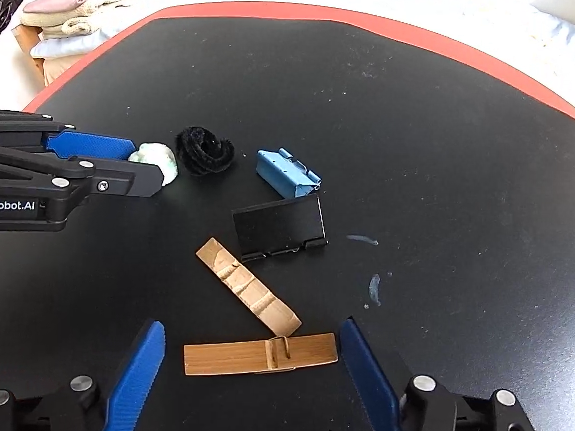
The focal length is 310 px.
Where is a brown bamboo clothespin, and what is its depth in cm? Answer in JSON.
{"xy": [279, 353], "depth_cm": 11.2}
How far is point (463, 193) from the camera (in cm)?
14.6
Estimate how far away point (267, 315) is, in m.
0.125
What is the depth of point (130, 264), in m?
0.151
